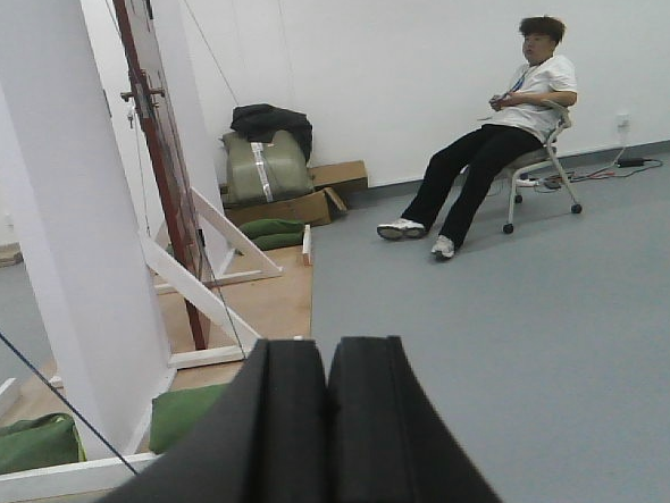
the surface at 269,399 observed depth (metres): 0.10
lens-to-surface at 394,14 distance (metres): 4.09
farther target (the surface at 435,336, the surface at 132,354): surface at 435,336
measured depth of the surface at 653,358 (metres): 1.80
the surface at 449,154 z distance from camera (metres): 3.38
